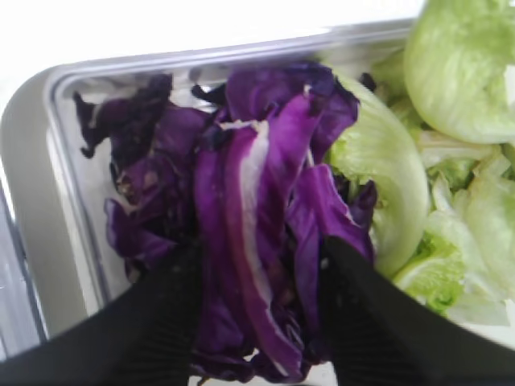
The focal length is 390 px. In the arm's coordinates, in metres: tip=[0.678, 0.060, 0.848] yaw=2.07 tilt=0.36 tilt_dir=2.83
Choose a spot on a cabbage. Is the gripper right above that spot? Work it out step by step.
Cabbage: at (257, 218)
Going straight down, the gripper lands at: (251, 252)
Offset right in the image ≈ 0.004 m
Offset up in the image ≈ 0.011 m
Image right, in the arm's axes = (cos(yaw), sin(yaw)) = (cos(2.07), sin(2.07)) = (-0.479, 0.878)
Image up, in the arm's axes = (-sin(yaw), cos(yaw)) = (-0.878, -0.479)
Move = offset right × image right + offset up × image up = 0.004 × (-0.479, 0.878) + 0.011 × (-0.878, -0.479) = (-0.012, -0.002) m
Goal = tip + move = (0.678, 0.060) + (-0.012, -0.002) = (0.666, 0.058) m
Distance to move = √((-0.012)² + (-0.002)²) = 0.012 m
Lined up (within 0.02 m)? 0.012 < 0.02, so yes
